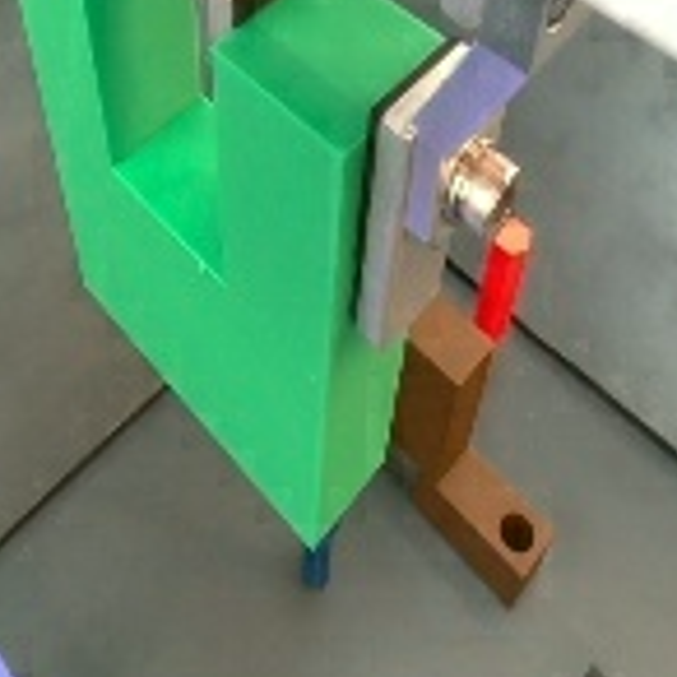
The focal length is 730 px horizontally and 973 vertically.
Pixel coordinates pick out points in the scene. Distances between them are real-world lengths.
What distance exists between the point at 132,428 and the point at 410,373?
7.30 inches

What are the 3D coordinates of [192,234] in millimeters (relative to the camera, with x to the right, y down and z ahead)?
(-36, -19, 176)

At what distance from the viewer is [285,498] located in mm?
194

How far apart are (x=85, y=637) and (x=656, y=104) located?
402 mm

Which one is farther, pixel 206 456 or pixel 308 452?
pixel 206 456

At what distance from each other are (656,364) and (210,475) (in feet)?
0.922

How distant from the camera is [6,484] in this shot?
40.4 centimetres

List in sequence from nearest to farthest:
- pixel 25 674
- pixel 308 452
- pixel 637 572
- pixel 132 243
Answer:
pixel 308 452 < pixel 132 243 < pixel 25 674 < pixel 637 572

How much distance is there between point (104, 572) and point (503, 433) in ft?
0.836

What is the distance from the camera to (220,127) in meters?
0.141

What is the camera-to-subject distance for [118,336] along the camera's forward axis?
1.464 ft

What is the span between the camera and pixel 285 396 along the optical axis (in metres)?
0.169

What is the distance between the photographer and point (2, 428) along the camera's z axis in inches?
15.86

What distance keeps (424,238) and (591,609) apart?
342mm

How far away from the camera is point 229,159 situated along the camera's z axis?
144 millimetres

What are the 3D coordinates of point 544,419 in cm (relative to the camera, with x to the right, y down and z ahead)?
(13.3, 4.0, 48.1)

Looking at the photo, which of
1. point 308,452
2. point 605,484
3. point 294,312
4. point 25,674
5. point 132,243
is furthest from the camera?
point 605,484

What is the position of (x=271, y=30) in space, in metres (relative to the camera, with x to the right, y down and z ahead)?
(-0.013, -0.043, 0.135)

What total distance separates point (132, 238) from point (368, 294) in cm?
8.2

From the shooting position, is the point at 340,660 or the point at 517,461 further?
the point at 517,461

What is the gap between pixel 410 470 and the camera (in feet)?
1.493

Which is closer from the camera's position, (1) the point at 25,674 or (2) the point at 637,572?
(1) the point at 25,674

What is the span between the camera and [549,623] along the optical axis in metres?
0.411
